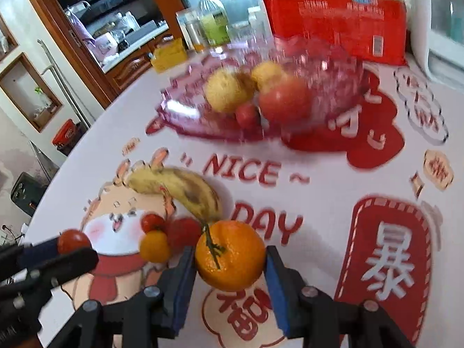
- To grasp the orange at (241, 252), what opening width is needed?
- 1.5 inches
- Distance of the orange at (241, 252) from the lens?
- 4.1 inches
